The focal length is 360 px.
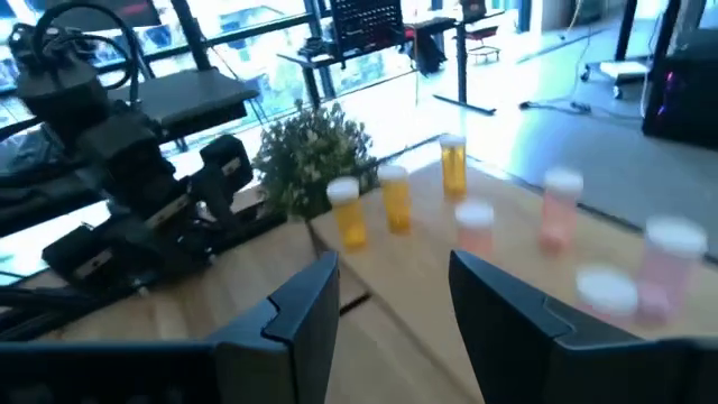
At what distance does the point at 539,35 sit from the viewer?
4.49 metres

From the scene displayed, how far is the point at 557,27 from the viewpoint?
4499 mm

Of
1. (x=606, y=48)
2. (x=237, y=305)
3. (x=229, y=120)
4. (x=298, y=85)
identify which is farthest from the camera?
(x=606, y=48)

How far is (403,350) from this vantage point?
0.41 m

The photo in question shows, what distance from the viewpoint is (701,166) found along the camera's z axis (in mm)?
1975

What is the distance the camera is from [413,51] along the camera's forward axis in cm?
367.1

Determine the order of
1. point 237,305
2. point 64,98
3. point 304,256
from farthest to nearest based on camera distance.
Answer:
1. point 304,256
2. point 237,305
3. point 64,98

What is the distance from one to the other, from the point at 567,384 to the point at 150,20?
3.325 ft

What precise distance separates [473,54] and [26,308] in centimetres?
410.0

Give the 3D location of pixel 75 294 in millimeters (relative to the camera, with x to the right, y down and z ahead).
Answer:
(-426, 135, 526)

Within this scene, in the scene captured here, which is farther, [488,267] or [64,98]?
[64,98]

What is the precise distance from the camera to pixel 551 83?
10.603 feet

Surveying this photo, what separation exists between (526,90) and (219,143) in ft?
11.05

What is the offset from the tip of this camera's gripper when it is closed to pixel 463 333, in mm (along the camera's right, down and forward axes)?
(15, 16, -15)

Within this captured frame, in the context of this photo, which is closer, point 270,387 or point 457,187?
point 270,387

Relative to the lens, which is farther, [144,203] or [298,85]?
[298,85]

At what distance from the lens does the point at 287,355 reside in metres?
0.06

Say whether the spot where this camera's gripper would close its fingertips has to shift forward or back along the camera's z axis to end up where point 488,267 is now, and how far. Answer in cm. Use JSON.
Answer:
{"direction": "back", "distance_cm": 1.8}

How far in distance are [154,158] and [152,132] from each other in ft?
0.08

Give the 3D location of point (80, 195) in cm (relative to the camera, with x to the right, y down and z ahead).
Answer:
(-63.1, -1.5, 79.2)

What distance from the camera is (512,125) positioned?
2.75 metres

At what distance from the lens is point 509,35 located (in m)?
4.54

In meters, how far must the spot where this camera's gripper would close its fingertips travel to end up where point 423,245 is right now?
0.22

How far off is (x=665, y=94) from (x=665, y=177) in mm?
581

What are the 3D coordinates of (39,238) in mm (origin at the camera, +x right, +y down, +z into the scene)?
(-664, 73, 729)

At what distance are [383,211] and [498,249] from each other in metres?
0.12

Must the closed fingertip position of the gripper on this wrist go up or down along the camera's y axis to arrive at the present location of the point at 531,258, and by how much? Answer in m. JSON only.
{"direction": "down", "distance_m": 0.026}
